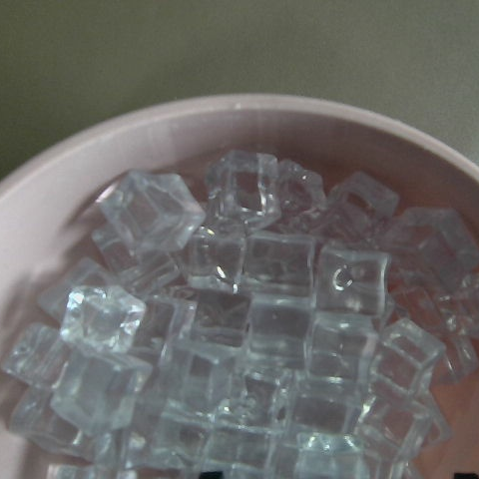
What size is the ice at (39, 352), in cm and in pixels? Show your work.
True size ≈ 2.0 cm
Endpoints: (24, 381), (53, 328)
Size in pixels = √((53 - 24)² + (381 - 328)²) = 60 px
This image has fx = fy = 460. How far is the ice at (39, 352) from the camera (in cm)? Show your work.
Depth = focal length · true size / size in pixels = 460 · 2.0 / 60 = 15.3 cm
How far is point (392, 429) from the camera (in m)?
0.17
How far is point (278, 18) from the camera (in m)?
0.20
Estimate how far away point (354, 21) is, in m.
0.21
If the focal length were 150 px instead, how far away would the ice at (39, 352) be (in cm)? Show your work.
Depth = focal length · true size / size in pixels = 150 · 2.0 / 60 = 5.0 cm
